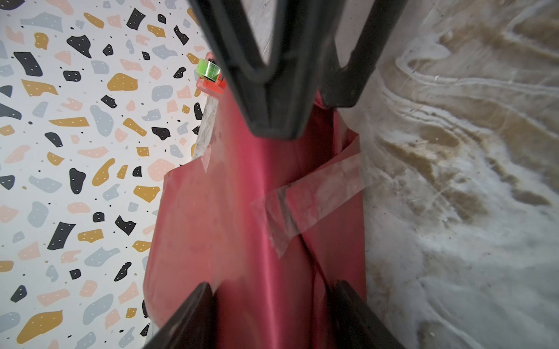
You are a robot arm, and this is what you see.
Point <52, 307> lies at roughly 39.0 cm from the camera.
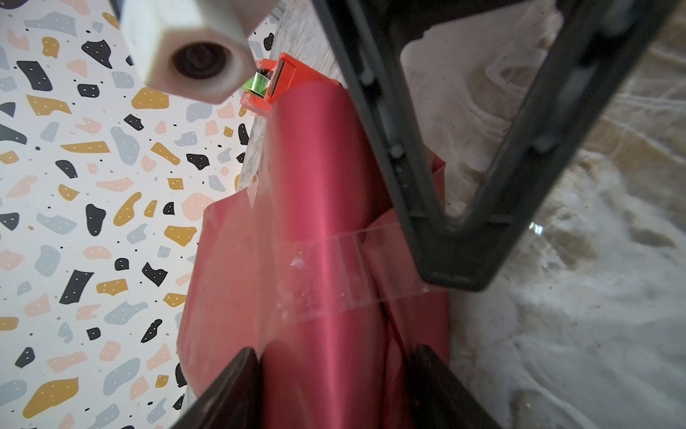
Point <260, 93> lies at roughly 27.8 cm from the camera.
